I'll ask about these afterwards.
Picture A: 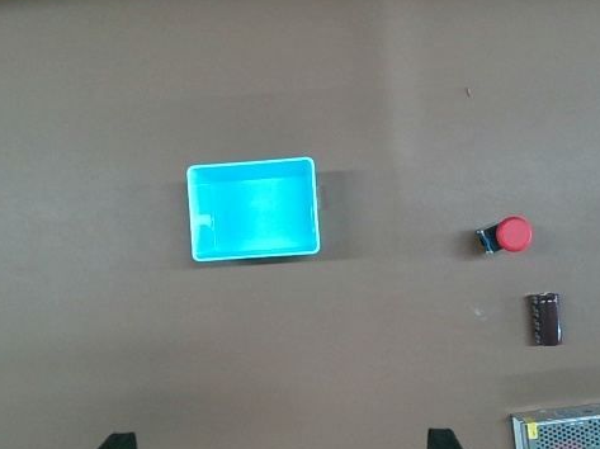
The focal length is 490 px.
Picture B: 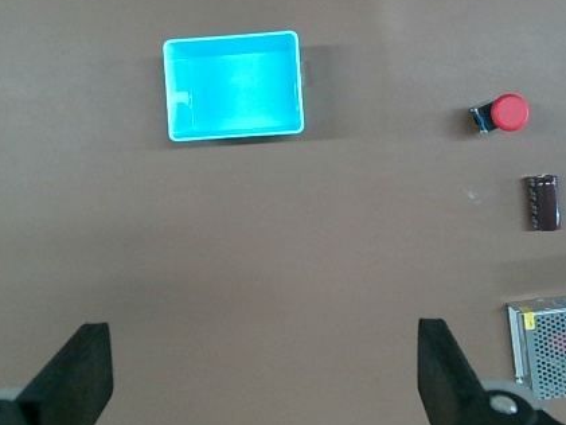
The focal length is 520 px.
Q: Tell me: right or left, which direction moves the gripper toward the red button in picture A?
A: right
